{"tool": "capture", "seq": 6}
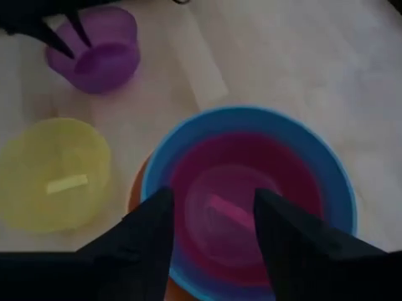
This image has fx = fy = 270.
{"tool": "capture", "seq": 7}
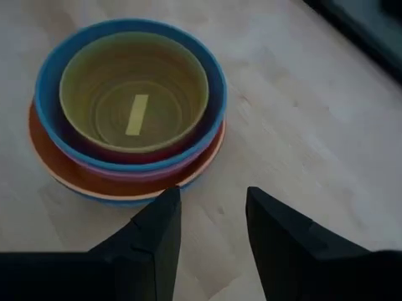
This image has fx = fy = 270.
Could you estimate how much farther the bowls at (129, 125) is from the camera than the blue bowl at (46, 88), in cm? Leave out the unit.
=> 4.4
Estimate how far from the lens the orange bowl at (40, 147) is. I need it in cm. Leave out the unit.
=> 20.5
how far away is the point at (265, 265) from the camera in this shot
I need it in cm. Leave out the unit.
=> 8.4
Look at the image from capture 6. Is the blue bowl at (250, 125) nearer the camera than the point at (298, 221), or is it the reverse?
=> point at (298, 221)
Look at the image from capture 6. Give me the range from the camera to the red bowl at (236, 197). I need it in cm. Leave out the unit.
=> 25.2
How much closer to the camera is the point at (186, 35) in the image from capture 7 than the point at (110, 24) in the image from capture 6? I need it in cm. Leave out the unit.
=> 14.3
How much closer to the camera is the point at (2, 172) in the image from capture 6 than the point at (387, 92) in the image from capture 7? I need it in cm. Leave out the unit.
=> 12.3
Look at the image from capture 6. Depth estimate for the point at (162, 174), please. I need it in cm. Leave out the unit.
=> 21.8
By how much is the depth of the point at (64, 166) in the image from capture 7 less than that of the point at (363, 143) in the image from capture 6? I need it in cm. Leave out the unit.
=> 12.6
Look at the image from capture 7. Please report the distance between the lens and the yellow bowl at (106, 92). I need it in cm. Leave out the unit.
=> 26.1
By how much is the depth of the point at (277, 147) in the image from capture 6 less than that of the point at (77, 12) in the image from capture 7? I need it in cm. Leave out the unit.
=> 14.1
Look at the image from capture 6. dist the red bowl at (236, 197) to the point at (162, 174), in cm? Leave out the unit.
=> 7.6
